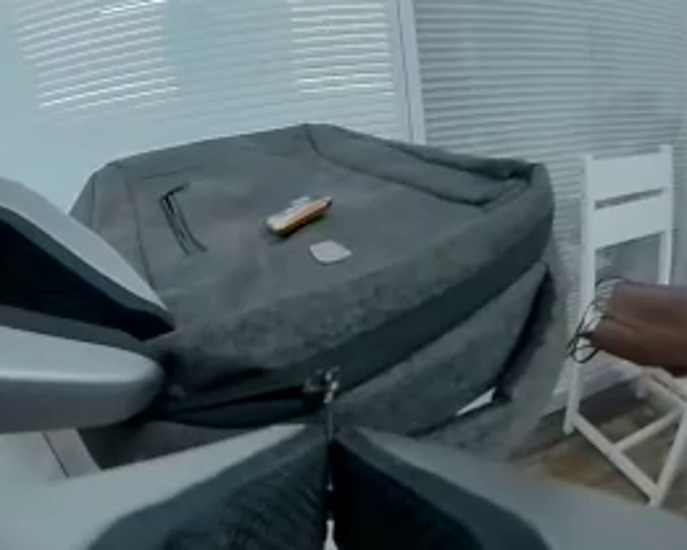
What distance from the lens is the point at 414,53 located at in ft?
2.641

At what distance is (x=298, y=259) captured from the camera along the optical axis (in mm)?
214

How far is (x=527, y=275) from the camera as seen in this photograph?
0.168 meters

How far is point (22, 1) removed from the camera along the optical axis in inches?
23.26

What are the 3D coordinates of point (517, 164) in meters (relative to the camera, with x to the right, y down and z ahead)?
(0.117, -0.073, 0.248)

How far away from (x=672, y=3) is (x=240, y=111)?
1.399 metres

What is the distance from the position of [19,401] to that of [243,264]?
0.142m

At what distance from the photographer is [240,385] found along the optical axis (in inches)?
4.72

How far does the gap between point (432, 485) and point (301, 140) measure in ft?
1.511

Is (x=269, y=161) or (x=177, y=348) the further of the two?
(x=269, y=161)

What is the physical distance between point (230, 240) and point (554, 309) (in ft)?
0.661

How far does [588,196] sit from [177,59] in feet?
3.435

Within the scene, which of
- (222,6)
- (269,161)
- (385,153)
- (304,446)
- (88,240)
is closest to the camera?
(304,446)

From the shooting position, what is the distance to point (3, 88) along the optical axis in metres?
0.646

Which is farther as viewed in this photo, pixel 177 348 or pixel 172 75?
pixel 172 75

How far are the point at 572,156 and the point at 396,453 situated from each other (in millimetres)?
1160

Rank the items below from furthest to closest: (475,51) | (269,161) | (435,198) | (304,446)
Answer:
(475,51), (269,161), (435,198), (304,446)

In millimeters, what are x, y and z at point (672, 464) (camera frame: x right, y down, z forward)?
(809, 488, 787)

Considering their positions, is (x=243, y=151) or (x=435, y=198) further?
(x=243, y=151)

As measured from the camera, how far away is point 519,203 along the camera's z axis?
171mm

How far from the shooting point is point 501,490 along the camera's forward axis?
2.80 inches

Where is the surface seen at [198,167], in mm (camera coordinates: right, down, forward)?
(-161, -118, 414)

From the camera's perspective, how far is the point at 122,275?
131 millimetres
